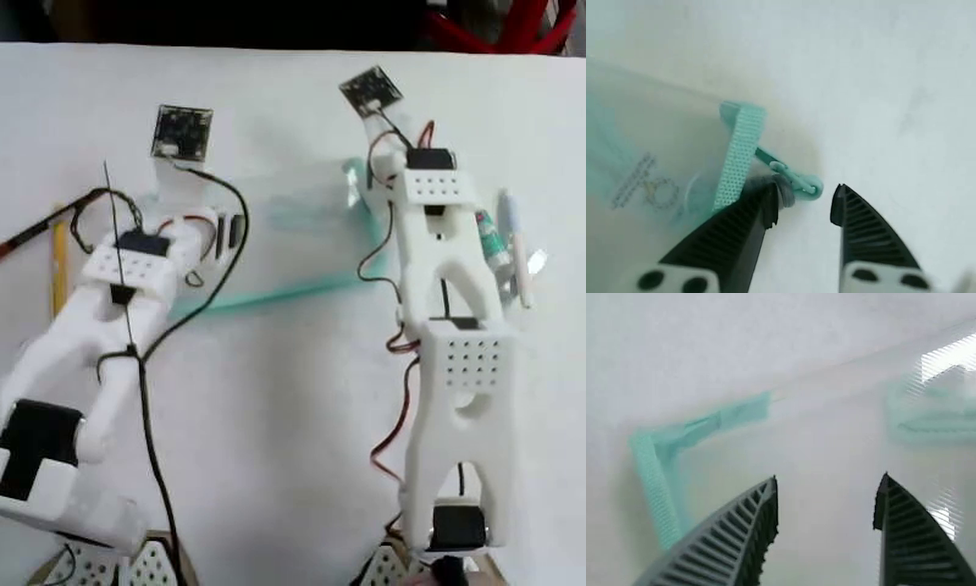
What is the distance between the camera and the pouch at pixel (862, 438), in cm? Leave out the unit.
18.0

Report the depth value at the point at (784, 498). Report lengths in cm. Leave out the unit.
17.5

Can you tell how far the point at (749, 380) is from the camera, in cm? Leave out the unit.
18.7

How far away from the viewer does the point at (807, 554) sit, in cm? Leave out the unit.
16.8

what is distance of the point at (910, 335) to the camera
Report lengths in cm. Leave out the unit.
19.1

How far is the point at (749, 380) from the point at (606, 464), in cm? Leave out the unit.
8.1

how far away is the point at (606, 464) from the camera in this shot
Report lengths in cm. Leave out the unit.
18.1

